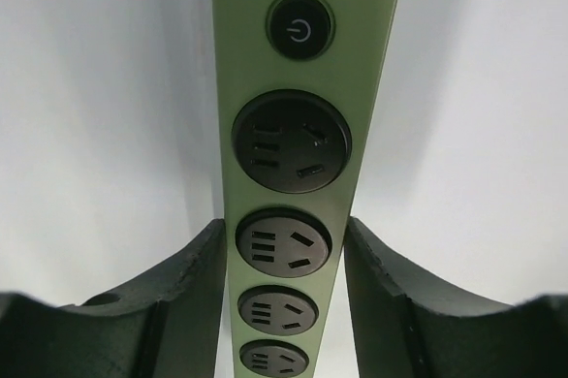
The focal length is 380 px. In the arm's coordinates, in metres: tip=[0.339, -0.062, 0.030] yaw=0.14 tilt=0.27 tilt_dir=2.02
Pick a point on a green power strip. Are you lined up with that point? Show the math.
Green power strip: at (302, 15)
Going straight down, the gripper lands at: (287, 218)
Error right in the picture ≈ 0.007 m
Error up in the picture ≈ 0.080 m
Picture right, in the arm's axes = (cos(yaw), sin(yaw)) = (cos(0.14), sin(0.14)) = (0.990, 0.140)
Picture up, in the arm's axes = (-sin(yaw), cos(yaw)) = (-0.140, 0.990)
Move = error right × picture right + error up × picture up = 0.007 × (0.990, 0.140) + 0.080 × (-0.140, 0.990) = (-0.004, 0.080) m
Goal = tip + move = (0.339, -0.062) + (-0.004, 0.080) = (0.335, 0.018) m
Distance to move = √((-0.004)² + 0.080²) = 0.080 m
Lined up (within 0.02 m)? 0.080 ≥ 0.02, so no
